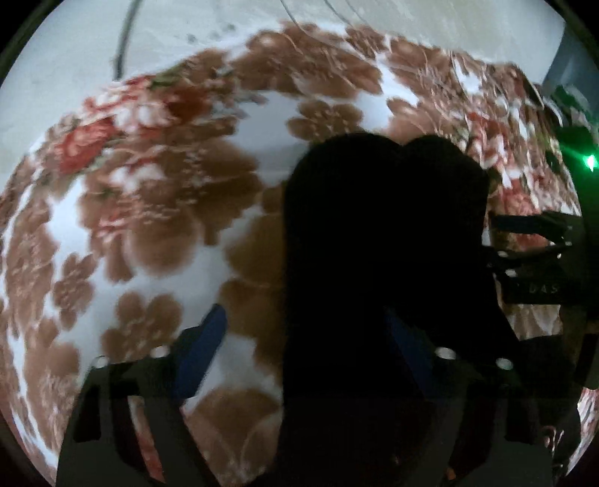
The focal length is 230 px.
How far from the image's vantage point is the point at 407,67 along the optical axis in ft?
0.90

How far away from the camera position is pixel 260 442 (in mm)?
115

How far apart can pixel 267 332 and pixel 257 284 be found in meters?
0.04

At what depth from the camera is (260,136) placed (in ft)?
0.69

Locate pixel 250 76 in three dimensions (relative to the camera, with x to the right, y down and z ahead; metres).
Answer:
(-0.069, -0.219, 0.231)

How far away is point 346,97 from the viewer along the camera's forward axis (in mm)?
237

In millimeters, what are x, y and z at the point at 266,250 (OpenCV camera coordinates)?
(-29, 2, 177)

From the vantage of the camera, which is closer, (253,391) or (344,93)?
(253,391)

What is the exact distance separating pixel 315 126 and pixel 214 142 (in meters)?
0.11

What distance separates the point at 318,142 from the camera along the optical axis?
0.727ft

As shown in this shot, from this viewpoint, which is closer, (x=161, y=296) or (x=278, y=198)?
(x=161, y=296)

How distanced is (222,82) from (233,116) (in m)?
0.08

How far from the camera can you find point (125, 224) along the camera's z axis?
17.0 cm

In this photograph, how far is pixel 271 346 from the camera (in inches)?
5.78

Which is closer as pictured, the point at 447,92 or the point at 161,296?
the point at 161,296

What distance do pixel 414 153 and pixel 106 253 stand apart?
0.956 ft

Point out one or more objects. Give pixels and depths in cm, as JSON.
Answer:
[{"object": "floral blanket", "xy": [157, 232], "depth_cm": 17.1}, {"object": "black garment", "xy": [382, 262], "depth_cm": 13.0}]

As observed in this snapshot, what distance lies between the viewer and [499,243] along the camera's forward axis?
196 millimetres
